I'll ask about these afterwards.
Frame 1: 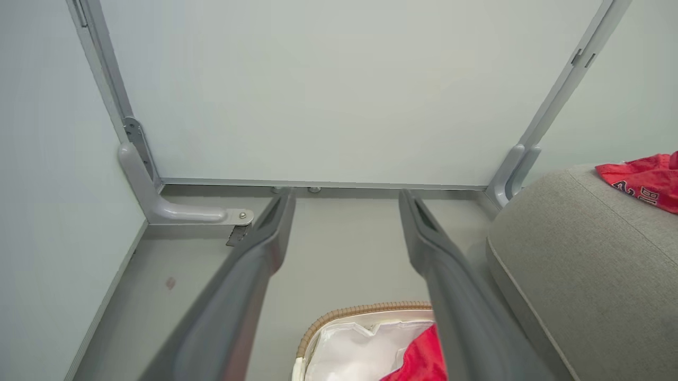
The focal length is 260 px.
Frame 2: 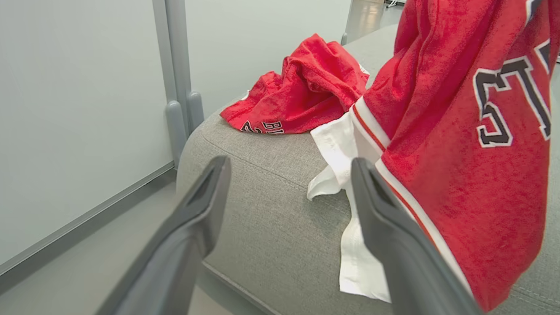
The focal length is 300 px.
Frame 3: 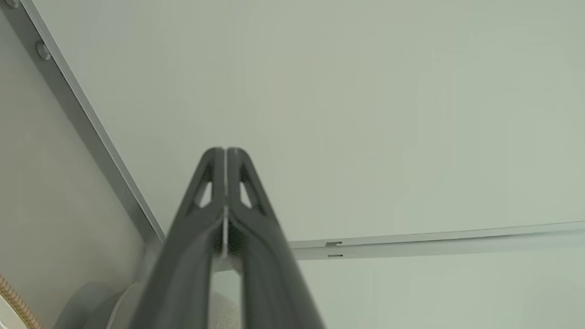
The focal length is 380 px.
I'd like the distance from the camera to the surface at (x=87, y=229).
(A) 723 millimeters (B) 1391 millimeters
A
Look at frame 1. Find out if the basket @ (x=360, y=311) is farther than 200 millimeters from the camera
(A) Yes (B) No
A
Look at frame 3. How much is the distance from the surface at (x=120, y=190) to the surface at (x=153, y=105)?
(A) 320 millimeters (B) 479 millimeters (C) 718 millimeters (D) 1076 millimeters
A
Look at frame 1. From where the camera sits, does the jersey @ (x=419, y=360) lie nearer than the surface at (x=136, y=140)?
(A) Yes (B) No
A
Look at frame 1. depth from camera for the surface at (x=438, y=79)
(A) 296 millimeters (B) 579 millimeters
B
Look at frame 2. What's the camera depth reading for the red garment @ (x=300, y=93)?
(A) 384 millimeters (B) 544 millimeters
A
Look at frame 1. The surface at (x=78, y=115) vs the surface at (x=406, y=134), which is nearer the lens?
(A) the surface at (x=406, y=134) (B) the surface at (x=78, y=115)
B
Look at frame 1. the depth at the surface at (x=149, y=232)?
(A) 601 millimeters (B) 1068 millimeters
A
